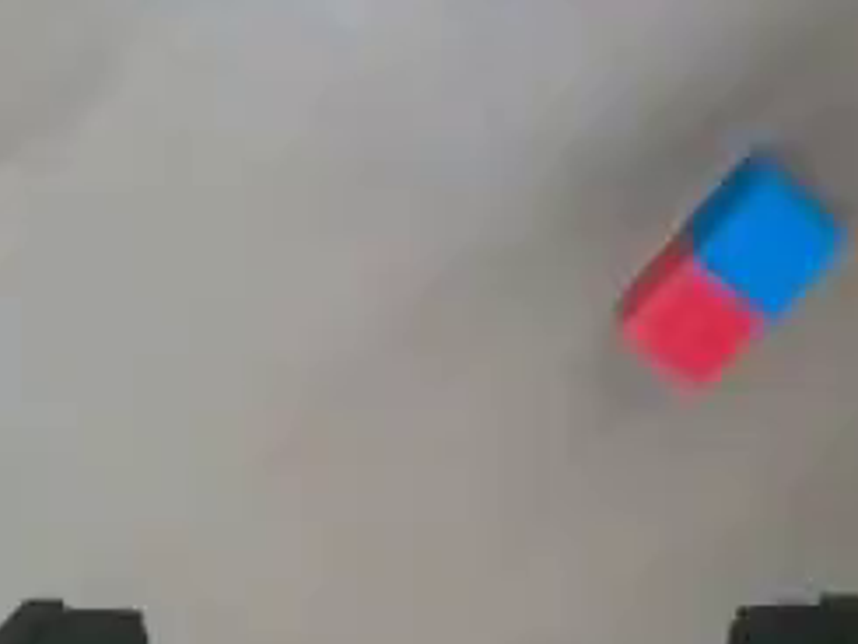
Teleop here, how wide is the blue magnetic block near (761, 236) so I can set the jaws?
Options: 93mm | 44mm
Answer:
44mm
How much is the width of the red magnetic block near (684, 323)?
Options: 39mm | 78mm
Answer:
39mm
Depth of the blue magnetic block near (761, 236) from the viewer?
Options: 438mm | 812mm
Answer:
438mm
